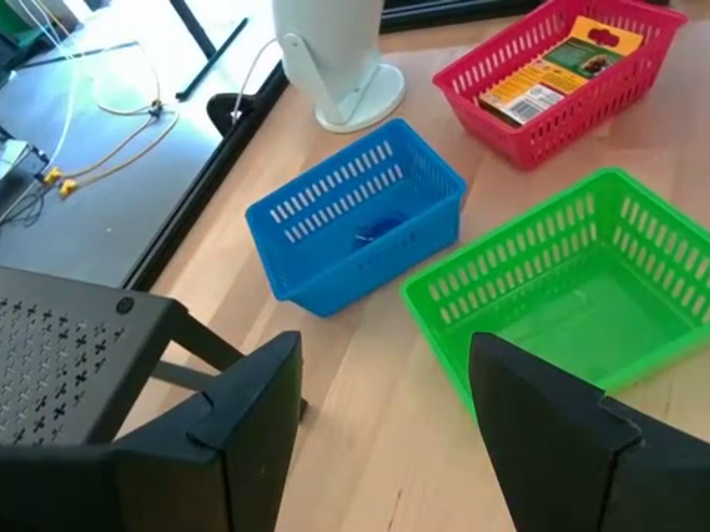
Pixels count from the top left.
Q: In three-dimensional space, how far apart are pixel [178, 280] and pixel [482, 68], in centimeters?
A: About 34.6 centimeters apart.
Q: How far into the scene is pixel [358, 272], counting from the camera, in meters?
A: Looks like 0.343 meters.
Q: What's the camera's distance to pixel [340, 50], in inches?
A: Roughly 17.2 inches.
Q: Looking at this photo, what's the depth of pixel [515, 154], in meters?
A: Depth: 0.373 meters.
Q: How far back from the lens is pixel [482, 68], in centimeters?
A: Estimated at 42.5 centimeters.
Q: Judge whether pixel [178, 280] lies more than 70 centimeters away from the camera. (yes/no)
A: No
